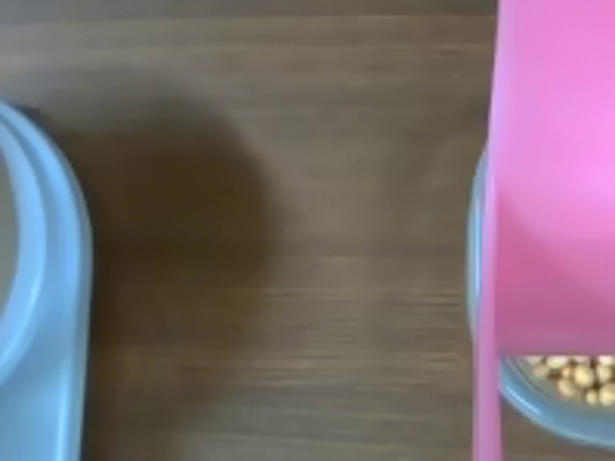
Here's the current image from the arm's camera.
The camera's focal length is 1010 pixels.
How far is pixel column 261, row 369 from pixel column 557, row 400 (mm)? 138
Please tell me the depth of pixel column 462, row 38 as seen from the camera. Report lengths in mm. 403
Does pixel column 557, row 400 appear closer to the camera than pixel column 335, row 440 in this picture? Yes or no? Yes
I'm checking: pixel column 13, row 292 further than 230 millimetres from the camera? Yes or no? Yes
Pixel column 156, row 41 from pixel column 1, row 44, distance (mm)? 71
What's the range from the camera to pixel column 261, row 369 (mm)? 401
Give me the direct distance from pixel column 13, row 292 to pixel column 462, row 38. Report lengths in mm. 194
Camera distance of pixel column 1, row 44 (mm)? 465
